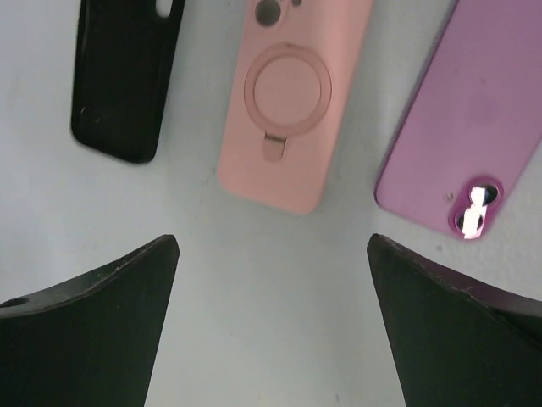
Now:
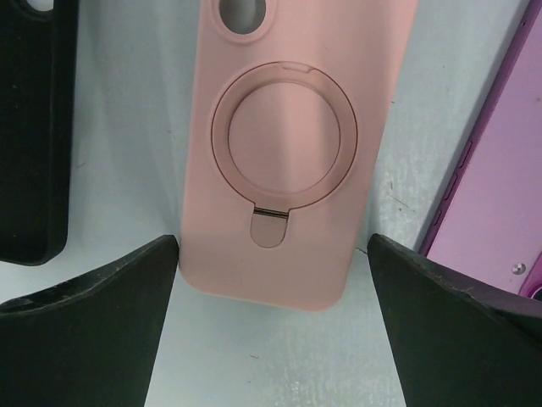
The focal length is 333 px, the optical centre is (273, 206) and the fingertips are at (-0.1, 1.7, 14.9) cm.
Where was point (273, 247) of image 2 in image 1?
[275, 162]
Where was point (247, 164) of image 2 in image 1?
[263, 107]
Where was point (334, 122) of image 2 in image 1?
[317, 81]
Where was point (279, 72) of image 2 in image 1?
[285, 49]
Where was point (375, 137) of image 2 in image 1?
[343, 92]
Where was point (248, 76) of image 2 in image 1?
[268, 52]
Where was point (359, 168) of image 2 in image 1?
[331, 113]
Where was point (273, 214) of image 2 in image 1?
[277, 139]
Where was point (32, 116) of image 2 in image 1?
[149, 75]
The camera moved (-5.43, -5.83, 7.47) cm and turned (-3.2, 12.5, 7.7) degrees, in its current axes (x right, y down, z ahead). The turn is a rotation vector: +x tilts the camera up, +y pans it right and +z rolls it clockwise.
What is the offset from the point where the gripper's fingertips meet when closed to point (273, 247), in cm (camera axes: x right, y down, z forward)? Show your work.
Match in image 1: (275, 162)
Lens distortion: small
Corrected for the turn = (275, 162) rotated by (3.2, -12.5, -7.7) degrees = (194, 147)
Parallax in y = 147 - 247 = -100 px
Pixels from centre = 147 - 206 = -59 px
Depth = (focal length * move down - pixels from centre * move ahead) / parallax = (333 * (-5.83) - (-59) * 7.47) / (-100) = (-1941.39 - (-440.73)) / (-100) = -1500.66 / (-100) = 15.0 cm
Right of the camera = (x - centre x) * depth / focal length = (273 - 273) * 15.0 / 333 = 0.0 cm
Down from the camera = (y - centre y) * depth / focal length = (247 - 206) * 15.0 / 333 = 1.8 cm
Offset = (right, down, depth) - fingertips = (0.0, 1.8, 15.0) - (-0.1, 1.7, 14.9) = (0.1, 0.1, 0.1) cm
Between the fingers? yes
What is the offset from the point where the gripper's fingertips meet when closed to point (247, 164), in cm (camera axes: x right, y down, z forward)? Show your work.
Match in image 1: (263, 107)
Lens distortion: small
Corrected for the turn = (263, 107) rotated by (3.2, -12.5, -7.7) degrees = (172, 90)
Parallax in x = 172 - 247 = -75 px
Pixels from centre = 172 - 273 = -101 px
Depth = (focal length * move right - pixels from centre * move ahead) / parallax = (333 * (-5.43) - (-101) * 7.47) / (-75) = (-1808.19 - (-754.47)) / (-75) = -1053.72 / (-75) = 14.0 cm
Right of the camera = (x - centre x) * depth / focal length = (247 - 273) * 14.0 / 333 = -1.1 cm
Down from the camera = (y - centre y) * depth / focal length = (164 - 206) * 14.0 / 333 = -1.8 cm
Offset = (right, down, depth) - fingertips = (-1.1, -1.8, 14.0) - (-0.1, 1.7, 14.9) = (-1.0, -3.5, -0.9) cm
Between the fingers? no
